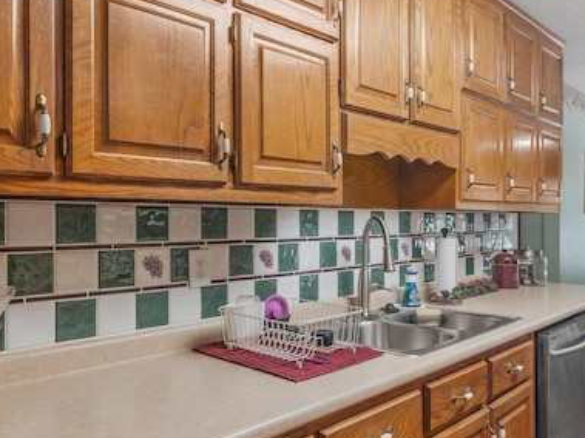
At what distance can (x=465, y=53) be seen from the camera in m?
2.31

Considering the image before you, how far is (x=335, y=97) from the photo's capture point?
1.66 m

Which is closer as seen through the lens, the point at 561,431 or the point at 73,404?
the point at 73,404

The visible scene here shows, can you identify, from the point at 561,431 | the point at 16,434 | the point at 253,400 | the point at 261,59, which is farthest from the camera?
the point at 561,431

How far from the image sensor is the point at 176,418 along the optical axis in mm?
1075

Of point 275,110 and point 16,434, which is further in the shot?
point 275,110

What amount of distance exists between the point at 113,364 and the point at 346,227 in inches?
45.1

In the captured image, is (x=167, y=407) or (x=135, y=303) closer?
(x=167, y=407)

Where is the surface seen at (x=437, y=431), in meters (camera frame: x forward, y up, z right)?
(1.61, -0.61, 0.41)

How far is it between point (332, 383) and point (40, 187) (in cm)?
79

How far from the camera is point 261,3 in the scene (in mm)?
1435

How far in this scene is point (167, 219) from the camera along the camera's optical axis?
1.61m

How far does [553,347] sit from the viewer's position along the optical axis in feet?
7.35

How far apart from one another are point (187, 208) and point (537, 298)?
1.92 meters

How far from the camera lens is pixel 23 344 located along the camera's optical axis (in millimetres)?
1302

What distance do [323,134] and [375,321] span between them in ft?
2.69

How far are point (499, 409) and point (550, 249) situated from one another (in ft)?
8.92

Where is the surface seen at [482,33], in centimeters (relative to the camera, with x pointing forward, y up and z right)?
(243, 79, 80)

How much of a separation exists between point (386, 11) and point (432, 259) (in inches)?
52.3

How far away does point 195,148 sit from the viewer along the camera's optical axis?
4.20 feet

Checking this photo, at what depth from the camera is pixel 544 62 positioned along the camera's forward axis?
2.99 m

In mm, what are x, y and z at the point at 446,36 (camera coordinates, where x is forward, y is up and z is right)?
(2193, 703, 589)

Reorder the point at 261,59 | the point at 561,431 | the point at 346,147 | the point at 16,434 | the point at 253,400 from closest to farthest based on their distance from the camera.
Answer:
the point at 16,434
the point at 253,400
the point at 261,59
the point at 346,147
the point at 561,431
